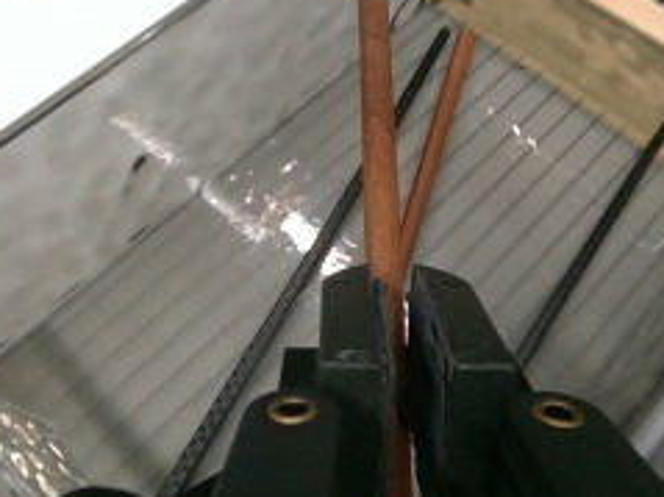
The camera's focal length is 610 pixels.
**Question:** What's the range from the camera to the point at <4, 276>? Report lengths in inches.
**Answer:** 7.2 in.

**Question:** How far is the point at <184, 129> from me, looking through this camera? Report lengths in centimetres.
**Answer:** That's 20.3 cm.

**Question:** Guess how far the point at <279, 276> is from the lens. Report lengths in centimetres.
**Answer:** 21.3 cm, roughly.

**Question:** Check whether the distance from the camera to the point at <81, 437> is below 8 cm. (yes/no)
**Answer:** no

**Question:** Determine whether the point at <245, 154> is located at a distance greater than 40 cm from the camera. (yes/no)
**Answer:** no

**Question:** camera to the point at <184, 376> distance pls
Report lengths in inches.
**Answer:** Looks like 7.8 in.

